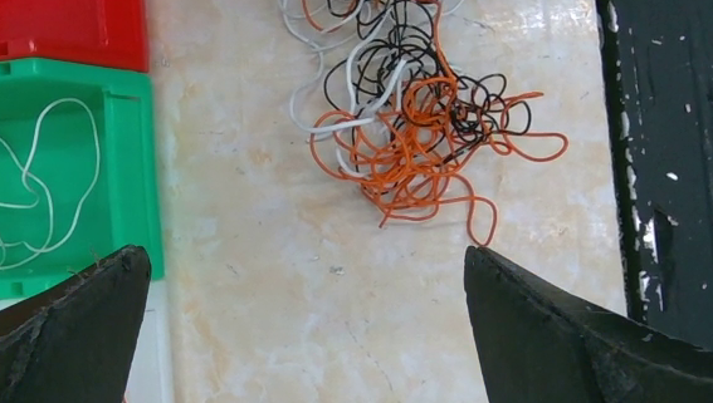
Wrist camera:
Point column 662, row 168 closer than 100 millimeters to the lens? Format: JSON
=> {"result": false}
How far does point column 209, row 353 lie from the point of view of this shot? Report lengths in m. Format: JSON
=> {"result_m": 0.33}
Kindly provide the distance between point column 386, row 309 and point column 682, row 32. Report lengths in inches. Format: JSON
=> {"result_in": 9}
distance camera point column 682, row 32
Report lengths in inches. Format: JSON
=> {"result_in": 13}
